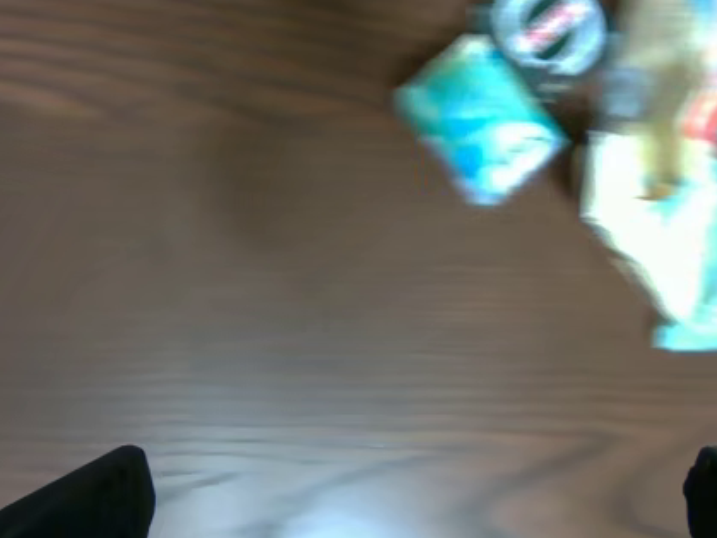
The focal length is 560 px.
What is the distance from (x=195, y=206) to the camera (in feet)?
0.967

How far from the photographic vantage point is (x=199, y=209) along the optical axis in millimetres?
295

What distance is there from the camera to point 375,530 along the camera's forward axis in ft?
0.983

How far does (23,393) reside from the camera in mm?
282

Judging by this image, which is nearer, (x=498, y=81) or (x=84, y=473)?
(x=84, y=473)

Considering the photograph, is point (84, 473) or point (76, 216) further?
point (76, 216)

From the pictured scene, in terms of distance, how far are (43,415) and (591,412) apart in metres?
0.293

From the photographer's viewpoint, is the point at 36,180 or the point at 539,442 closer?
the point at 36,180

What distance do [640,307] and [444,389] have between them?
5.23 inches

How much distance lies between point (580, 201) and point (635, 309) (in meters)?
0.074

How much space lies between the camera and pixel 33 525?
7.5 centimetres

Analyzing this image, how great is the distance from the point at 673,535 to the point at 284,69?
0.359 metres

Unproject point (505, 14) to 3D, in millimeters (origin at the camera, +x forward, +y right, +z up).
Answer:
(301, 81, 139)

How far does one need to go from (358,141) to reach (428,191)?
0.047 metres

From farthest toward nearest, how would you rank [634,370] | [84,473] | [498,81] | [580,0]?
[634,370] → [580,0] → [498,81] → [84,473]

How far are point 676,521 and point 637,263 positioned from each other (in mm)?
177

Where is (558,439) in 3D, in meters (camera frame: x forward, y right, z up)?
(0.314, 0.118, -0.100)

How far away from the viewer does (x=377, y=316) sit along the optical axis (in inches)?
11.97

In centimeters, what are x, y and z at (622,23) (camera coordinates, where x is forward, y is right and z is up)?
(32.1, 15.8, 14.7)

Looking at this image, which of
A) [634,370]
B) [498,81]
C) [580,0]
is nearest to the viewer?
[498,81]

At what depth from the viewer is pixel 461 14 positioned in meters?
0.316

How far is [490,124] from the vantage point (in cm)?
27.6

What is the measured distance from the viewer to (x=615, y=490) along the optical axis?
1.041ft
